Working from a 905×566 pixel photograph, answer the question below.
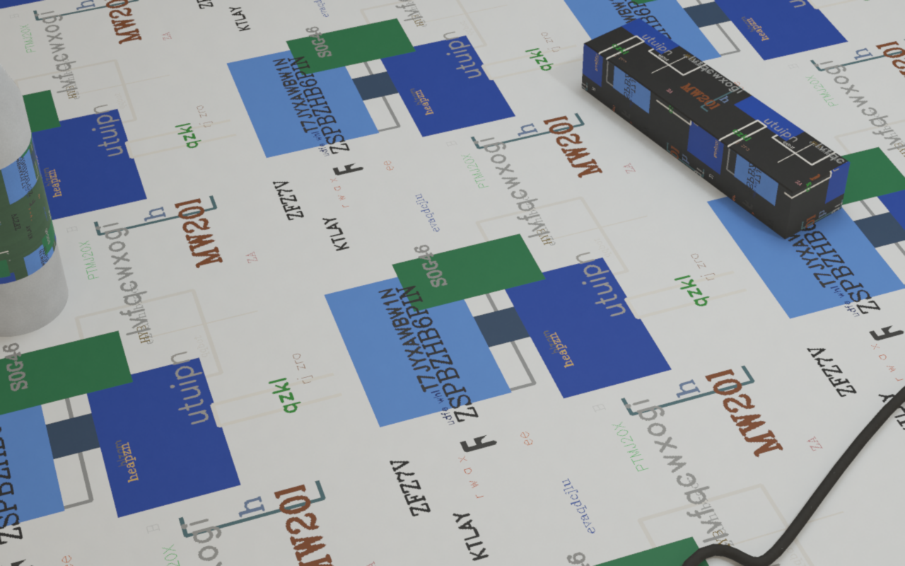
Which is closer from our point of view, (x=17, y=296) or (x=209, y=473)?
(x=209, y=473)

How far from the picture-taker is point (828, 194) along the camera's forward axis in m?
0.985

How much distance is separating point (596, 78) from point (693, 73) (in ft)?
0.219

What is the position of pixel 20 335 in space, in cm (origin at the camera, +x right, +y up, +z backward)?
(-24.3, -2.9, -93.5)

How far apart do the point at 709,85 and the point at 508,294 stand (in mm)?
200

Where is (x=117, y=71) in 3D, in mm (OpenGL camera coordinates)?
(-225, 142, -1118)

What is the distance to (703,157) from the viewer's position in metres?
1.016

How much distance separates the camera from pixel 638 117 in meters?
1.055

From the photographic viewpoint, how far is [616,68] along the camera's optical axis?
1.053 metres

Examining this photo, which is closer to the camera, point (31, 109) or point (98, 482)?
point (98, 482)

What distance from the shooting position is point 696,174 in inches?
40.55

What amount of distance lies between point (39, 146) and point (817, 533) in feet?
1.786

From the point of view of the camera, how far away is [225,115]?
3.545 ft

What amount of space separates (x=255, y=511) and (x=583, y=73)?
0.398 meters

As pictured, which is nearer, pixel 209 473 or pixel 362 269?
pixel 209 473

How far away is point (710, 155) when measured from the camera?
3.312 ft

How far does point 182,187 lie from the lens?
1028 millimetres
